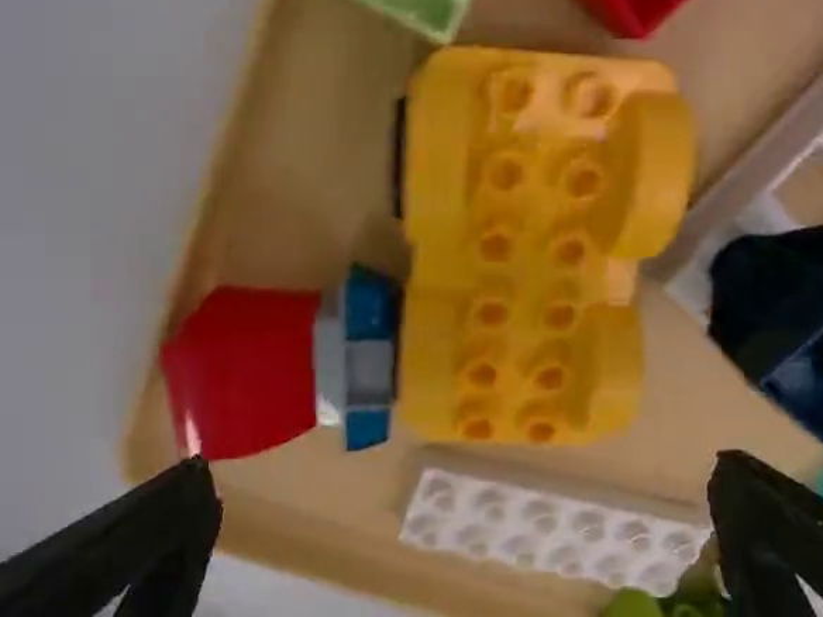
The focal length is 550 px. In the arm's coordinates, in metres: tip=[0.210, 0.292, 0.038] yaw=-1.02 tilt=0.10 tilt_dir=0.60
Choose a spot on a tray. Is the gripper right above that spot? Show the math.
Tray: at (326, 124)
Going straight down, the gripper lands at: (465, 383)
Gap right in the image ≈ -0.033 m
Gap up in the image ≈ 0.055 m
Image right, in the arm's axes = (cos(yaw), sin(yaw)) = (cos(-1.02), sin(-1.02)) = (0.523, -0.852)
Image up, in the arm's axes = (-sin(yaw), cos(yaw)) = (0.852, 0.523)
Move = gap right * image right + gap up * image up = -0.033 * (0.523, -0.852) + 0.055 * (0.852, 0.523) = (0.030, 0.057) m
Goal = tip + move = (0.210, 0.292) + (0.030, 0.057) = (0.240, 0.349) m
Length of the move = sqrt(0.030^2 + 0.057^2) = 0.064 m
Lined up (within 0.02 m)? 0.064 >= 0.02, so no
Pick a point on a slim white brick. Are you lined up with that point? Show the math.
Slim white brick: at (550, 526)
Going straight down, the gripper lands at: (465, 383)
Gap right in the image ≈ 0.027 m
Gap up in the image ≈ -0.069 m
Image right, in the arm's axes = (cos(yaw), sin(yaw)) = (cos(-1.02), sin(-1.02)) = (0.523, -0.852)
Image up, in the arm's axes = (-sin(yaw), cos(yaw)) = (0.852, 0.523)
Move = gap right * image right + gap up * image up = 0.027 * (0.523, -0.852) + (-0.069) * (0.852, 0.523) = (-0.045, -0.059) m
Goal = tip + move = (0.210, 0.292) + (-0.045, -0.059) = (0.165, 0.233) m
Length of the move = sqrt((-0.045)^2 + (-0.059)^2) = 0.074 m
Lined up (within 0.02 m)? 0.074 >= 0.02, so no
